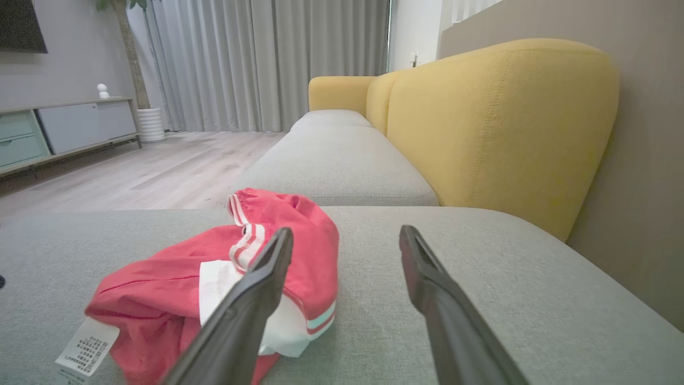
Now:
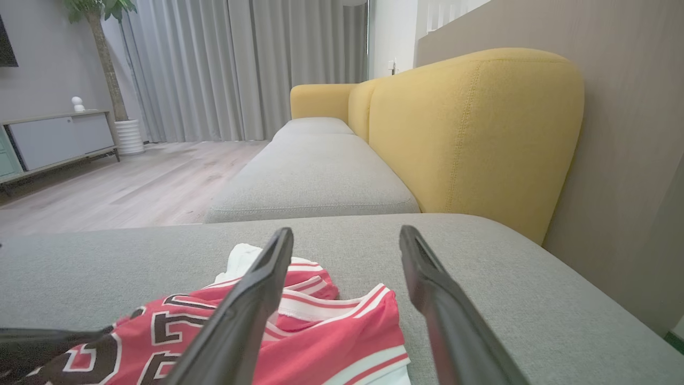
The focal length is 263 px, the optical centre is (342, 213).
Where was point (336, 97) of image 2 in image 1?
[355, 89]
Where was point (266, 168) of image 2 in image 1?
[285, 157]
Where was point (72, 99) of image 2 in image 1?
[98, 86]
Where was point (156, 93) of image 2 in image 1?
[178, 82]
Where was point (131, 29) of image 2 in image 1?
[155, 16]
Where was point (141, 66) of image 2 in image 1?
[164, 55]
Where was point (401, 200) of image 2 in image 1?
[420, 193]
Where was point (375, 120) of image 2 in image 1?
[395, 112]
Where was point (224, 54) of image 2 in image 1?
[245, 45]
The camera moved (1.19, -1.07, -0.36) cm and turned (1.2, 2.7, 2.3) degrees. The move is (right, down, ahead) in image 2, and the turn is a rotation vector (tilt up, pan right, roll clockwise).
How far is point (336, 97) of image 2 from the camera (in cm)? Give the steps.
Same point in image 1: (355, 89)
Lens distortion: small
With the camera's turn undone = (355, 89) rotated by (-1.2, -2.7, -2.3) degrees = (338, 96)
Disparity in x = 338 - 336 = 2 px, too small to triangulate
Depth by eye ≈ 269.6 cm
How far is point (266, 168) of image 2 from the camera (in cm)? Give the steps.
Same point in image 1: (285, 157)
Lens distortion: small
With the camera's turn undone = (285, 157) rotated by (-1.2, -2.7, -2.3) degrees = (270, 165)
Disparity in x = 270 - 266 = 4 px, too small to triangulate
Depth by eye ≈ 84.9 cm
